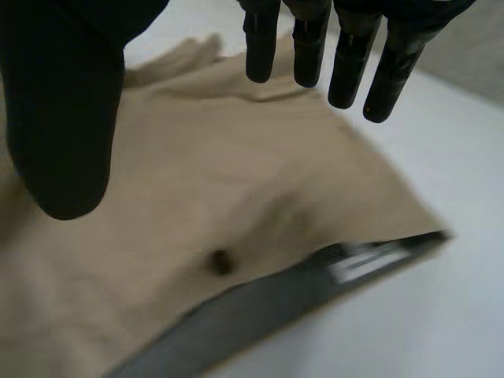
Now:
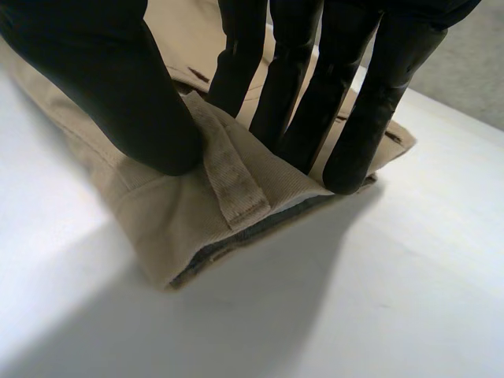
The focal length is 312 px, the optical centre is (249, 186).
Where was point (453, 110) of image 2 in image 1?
out of view
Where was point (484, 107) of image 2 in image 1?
out of view
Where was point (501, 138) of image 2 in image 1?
out of view
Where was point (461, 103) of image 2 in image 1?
out of view
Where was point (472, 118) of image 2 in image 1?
out of view
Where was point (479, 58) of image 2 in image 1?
out of view
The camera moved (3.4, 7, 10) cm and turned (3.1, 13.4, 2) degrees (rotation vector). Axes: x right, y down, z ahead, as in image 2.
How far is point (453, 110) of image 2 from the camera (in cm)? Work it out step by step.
In image 1: out of view, so can't triangulate
Depth ≈ 58.7 cm
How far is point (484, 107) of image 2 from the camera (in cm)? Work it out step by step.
In image 1: out of view, so can't triangulate
Depth ≈ 57.4 cm
